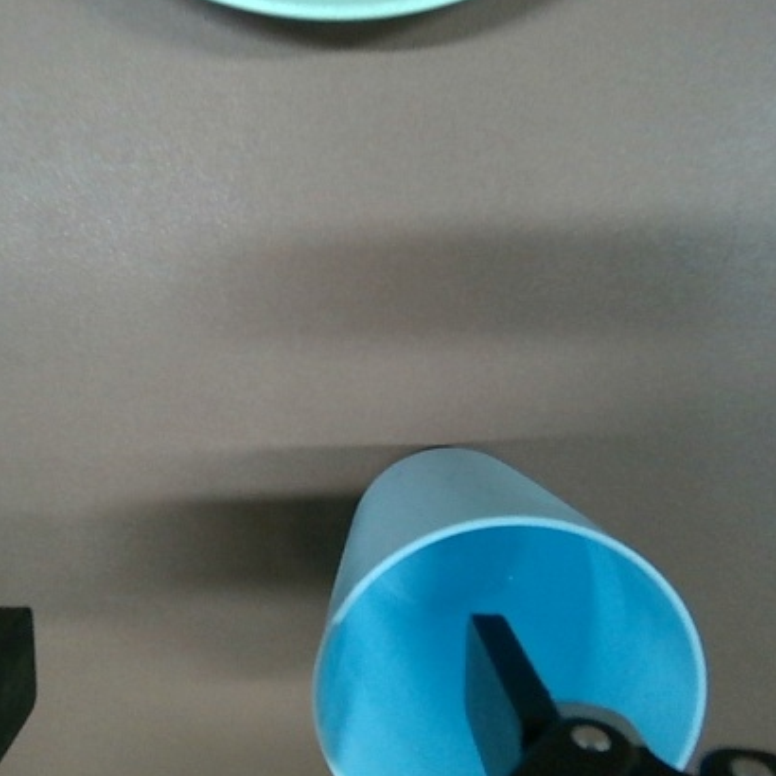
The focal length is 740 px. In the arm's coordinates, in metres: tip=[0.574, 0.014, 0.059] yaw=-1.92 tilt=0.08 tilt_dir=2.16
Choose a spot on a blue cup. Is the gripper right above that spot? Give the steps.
Blue cup: at (394, 665)
Where the gripper would land: (273, 545)
Gap right in the picture ≈ 0.035 m
Gap up in the picture ≈ -0.022 m
Picture right, in the arm's axes = (cos(yaw), sin(yaw)) = (cos(-1.92), sin(-1.92)) = (-0.342, -0.940)
Picture up, in the arm's axes = (-sin(yaw), cos(yaw)) = (0.940, -0.342)
Move = gap right × picture right + gap up × picture up = 0.035 × (-0.342, -0.940) + (-0.022) × (0.940, -0.342) = (-0.033, -0.025) m
Target = tip + move = (0.574, 0.014) + (-0.033, -0.025) = (0.541, -0.011) m
Distance to move = √((-0.033)² + (-0.025)²) = 0.041 m
Lined up (within 0.02 m)? 0.041 ≥ 0.02, so no
